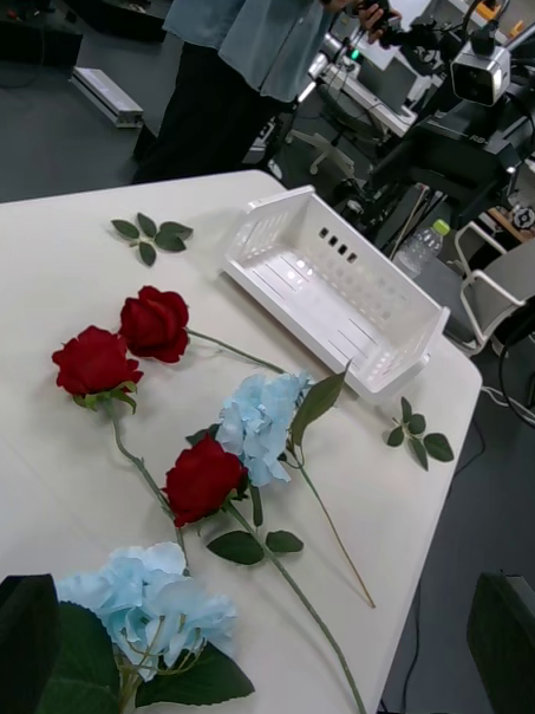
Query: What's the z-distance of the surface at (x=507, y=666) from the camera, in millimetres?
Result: 92 mm
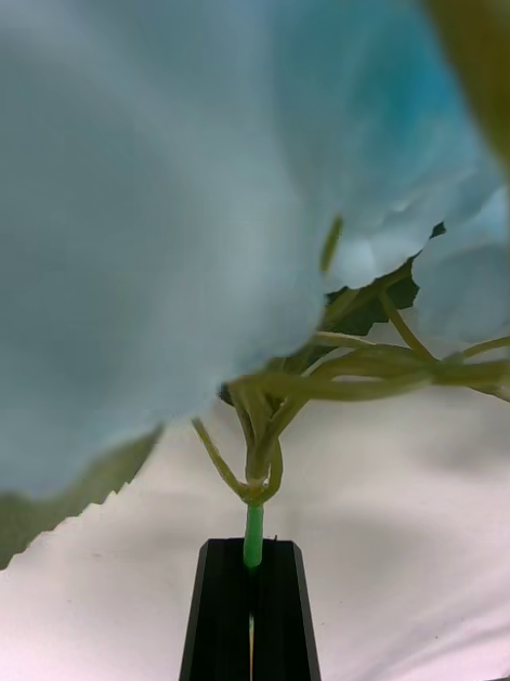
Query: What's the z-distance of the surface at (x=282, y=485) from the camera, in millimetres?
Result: 120 mm
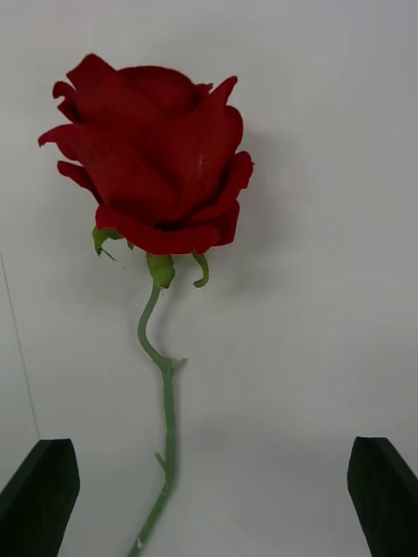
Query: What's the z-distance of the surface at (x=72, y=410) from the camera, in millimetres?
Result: 205 mm
